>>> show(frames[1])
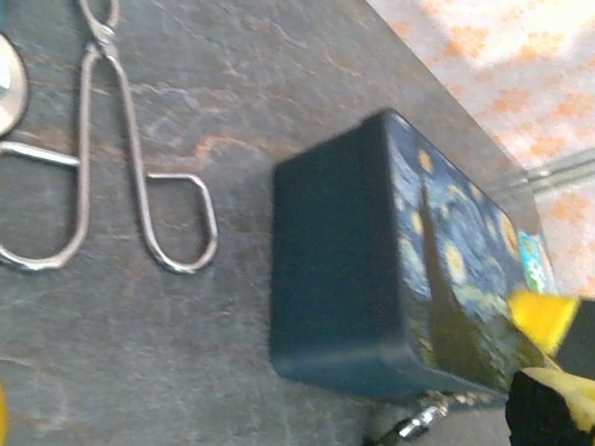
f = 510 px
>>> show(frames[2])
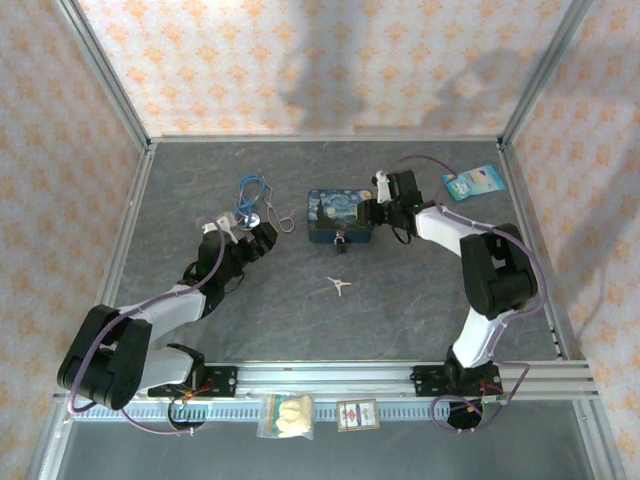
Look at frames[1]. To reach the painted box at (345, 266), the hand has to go right.
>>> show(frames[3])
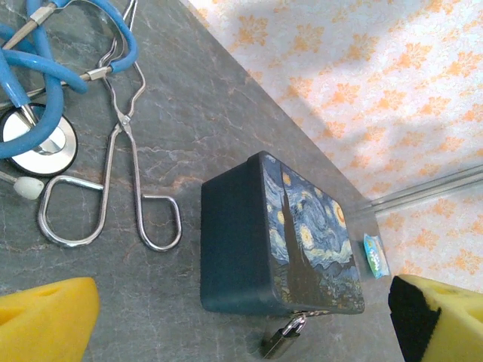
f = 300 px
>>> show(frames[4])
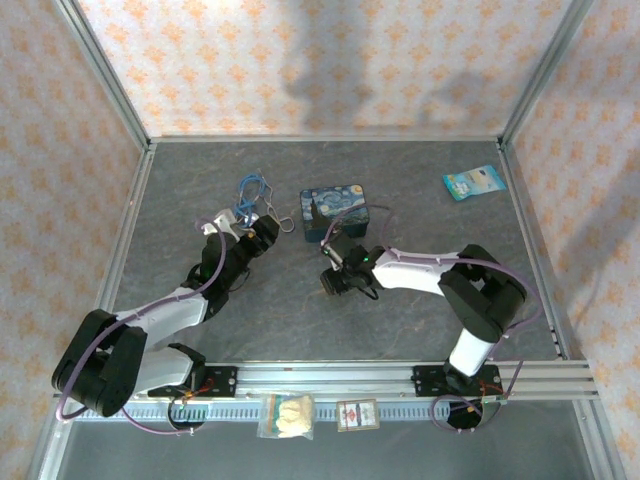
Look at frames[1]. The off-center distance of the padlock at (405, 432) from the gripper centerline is 8.0 centimetres to the right.
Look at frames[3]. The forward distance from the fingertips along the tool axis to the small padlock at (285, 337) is 10.9 centimetres.
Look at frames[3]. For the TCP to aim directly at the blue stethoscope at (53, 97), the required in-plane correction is 11.4 centimetres to the left and 4.1 centimetres up.
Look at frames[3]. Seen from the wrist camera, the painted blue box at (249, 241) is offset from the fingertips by 0.6 centimetres to the right.
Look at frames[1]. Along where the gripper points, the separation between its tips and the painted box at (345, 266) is 12.6 centimetres.
